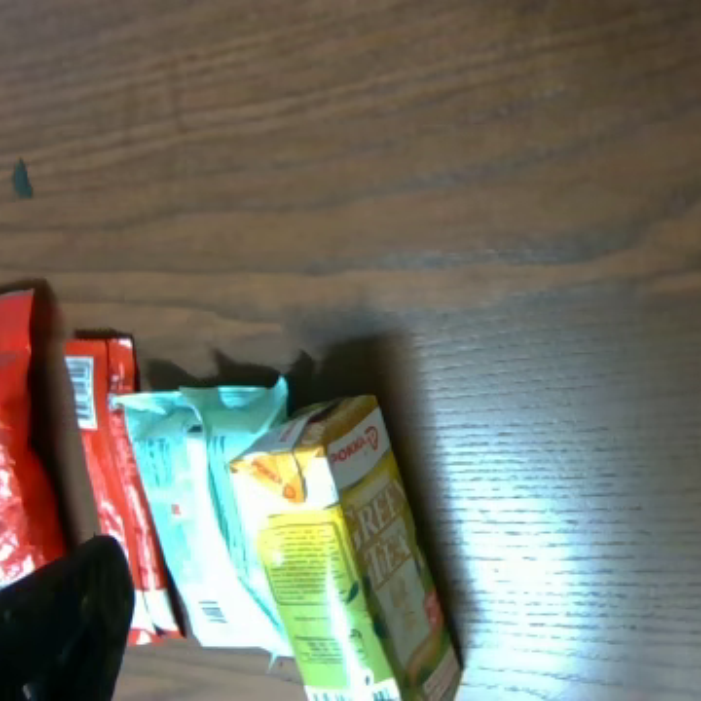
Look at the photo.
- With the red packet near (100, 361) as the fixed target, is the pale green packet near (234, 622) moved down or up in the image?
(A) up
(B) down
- (A)
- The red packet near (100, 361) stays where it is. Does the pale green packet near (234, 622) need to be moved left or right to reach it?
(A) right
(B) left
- (B)
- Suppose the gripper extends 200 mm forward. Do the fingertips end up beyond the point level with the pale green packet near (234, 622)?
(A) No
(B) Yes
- (B)
